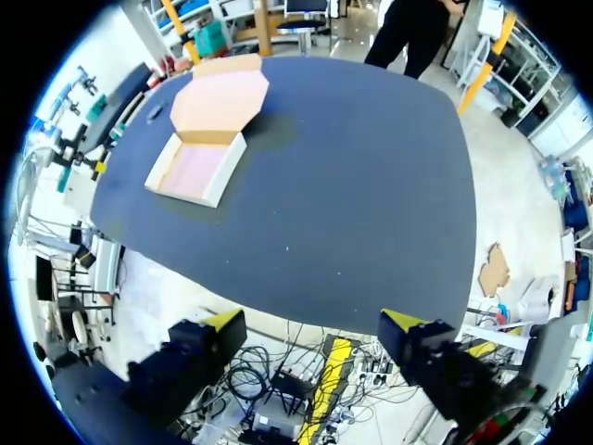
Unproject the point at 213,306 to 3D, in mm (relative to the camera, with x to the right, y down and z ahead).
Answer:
(-576, 407, 1006)

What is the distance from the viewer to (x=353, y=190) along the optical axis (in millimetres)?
310

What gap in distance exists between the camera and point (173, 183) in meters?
0.335

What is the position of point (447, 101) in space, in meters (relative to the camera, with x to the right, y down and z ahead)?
(0.417, -0.416, 0.367)

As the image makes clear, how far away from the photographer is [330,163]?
0.323 meters

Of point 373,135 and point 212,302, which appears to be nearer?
point 373,135

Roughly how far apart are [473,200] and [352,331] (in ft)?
1.190

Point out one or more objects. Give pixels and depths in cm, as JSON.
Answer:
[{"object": "box", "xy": [195, 171], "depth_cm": 33.6}]

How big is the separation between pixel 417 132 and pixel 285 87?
0.336 metres

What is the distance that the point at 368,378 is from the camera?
0.857 metres

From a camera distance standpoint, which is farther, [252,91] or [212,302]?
[212,302]

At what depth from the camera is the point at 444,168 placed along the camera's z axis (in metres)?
0.316

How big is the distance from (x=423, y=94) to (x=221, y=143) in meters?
0.554

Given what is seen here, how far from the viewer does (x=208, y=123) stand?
0.300m

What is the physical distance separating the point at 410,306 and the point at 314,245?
0.184 metres

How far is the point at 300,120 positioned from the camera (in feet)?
1.144

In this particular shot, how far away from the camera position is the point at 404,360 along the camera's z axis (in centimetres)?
7.1
